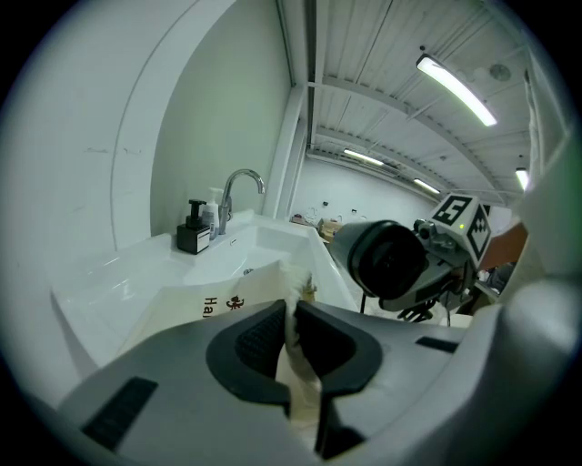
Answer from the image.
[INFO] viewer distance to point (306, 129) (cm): 287.1
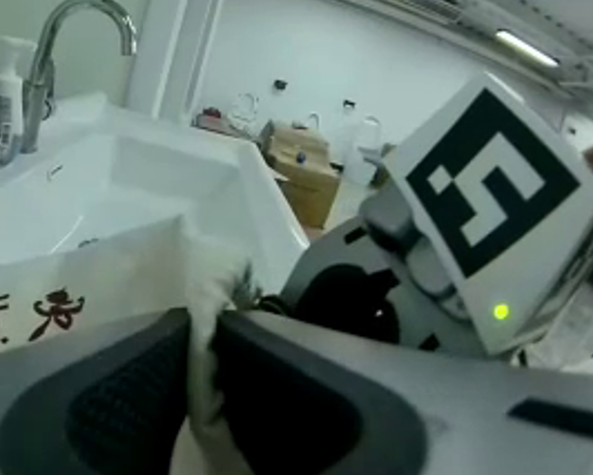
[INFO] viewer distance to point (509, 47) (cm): 497.1
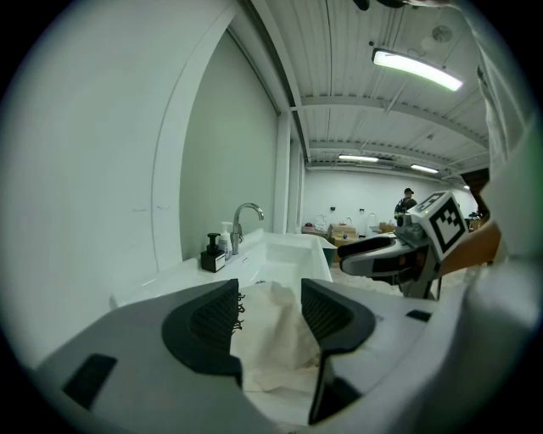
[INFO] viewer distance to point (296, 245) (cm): 87.2
